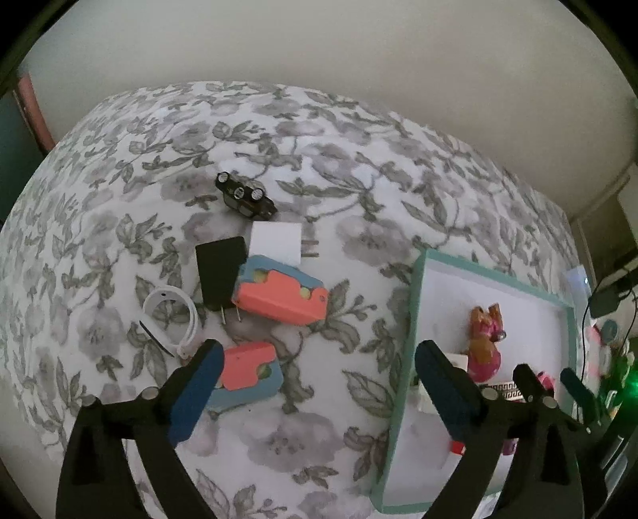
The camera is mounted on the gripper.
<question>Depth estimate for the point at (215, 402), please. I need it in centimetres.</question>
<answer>14.9 centimetres.</answer>
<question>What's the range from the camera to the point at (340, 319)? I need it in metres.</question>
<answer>0.202 metres.</answer>
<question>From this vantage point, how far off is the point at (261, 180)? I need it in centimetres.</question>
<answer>24.1 centimetres.</answer>
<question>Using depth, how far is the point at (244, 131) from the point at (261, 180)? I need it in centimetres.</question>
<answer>11.3 centimetres.</answer>
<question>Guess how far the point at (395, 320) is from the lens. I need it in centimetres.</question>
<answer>20.7 centimetres.</answer>
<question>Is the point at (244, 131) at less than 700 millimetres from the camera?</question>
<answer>Yes.</answer>
